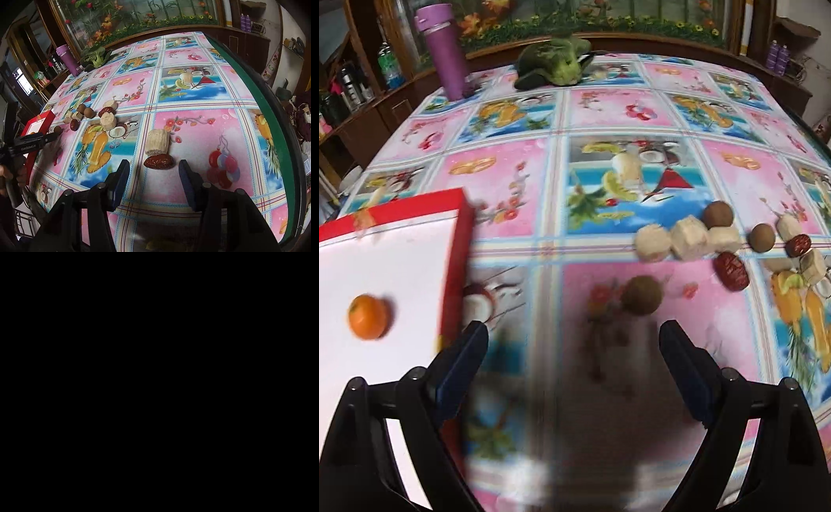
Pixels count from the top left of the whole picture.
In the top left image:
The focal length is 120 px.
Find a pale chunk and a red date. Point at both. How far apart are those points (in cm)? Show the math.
Pale chunk: pixel (158, 142), depth ~ 12.1 cm
Red date: pixel (158, 162), depth ~ 11.8 cm
Difference across the image ~ 2.0 cm
Depth difference = 12.1 - 11.8 = 0.3 cm
Straight-line distance = sqrt(difference across the image**2 + depth difference**2) = sqrt(2.0**2 + 0.3**2) = 2.0 cm
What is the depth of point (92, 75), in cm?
39.4
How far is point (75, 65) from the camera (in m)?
0.473
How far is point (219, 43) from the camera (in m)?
0.294
